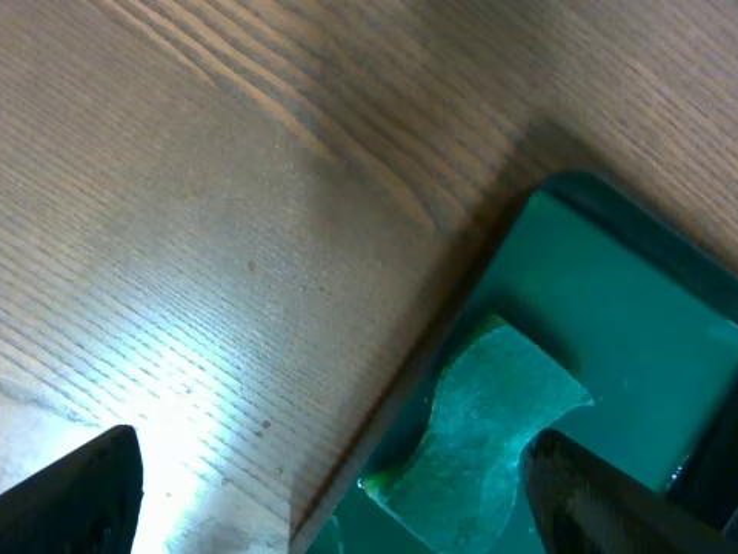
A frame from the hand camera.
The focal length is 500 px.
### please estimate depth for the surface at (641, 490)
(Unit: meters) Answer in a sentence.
It's about 0.072 m away.

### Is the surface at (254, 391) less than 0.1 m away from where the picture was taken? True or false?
False.

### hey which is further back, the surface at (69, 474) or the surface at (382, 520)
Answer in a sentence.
The surface at (382, 520) lies farther out.

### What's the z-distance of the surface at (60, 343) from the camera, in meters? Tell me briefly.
0.248 m, roughly.

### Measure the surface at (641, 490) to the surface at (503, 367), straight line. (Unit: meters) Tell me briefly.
roughly 0.191 m

